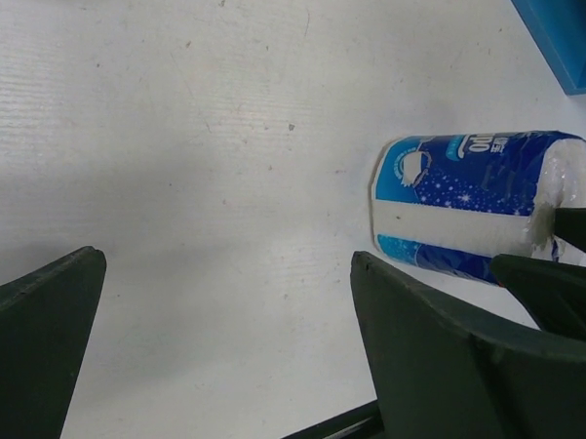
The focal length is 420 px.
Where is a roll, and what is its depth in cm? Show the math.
Position in the image: (462, 200)
Opposite edges: (481, 134), (488, 283)
Apparent size = sqrt((488 - 481)^2 + (283 - 134)^2) = 149 px
Actual size ≈ 9.5 cm
Distance = focal length * actual size / apparent size = 420 * 9.5 / 149 = 26.8 cm
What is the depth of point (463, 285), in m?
0.422
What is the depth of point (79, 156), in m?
0.209
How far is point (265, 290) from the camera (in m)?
0.283
